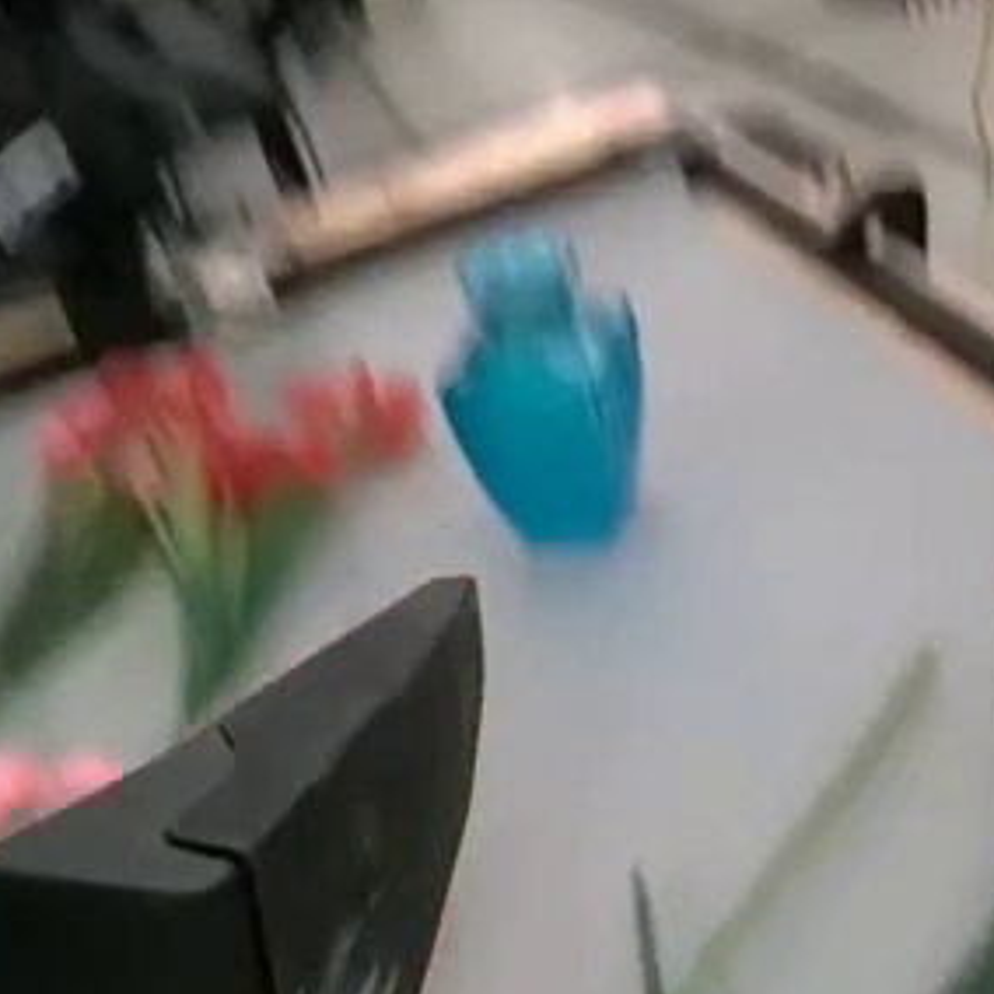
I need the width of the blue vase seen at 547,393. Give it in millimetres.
around 83 millimetres
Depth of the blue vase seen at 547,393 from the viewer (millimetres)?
around 444 millimetres
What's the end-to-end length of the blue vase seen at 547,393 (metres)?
around 0.14 metres
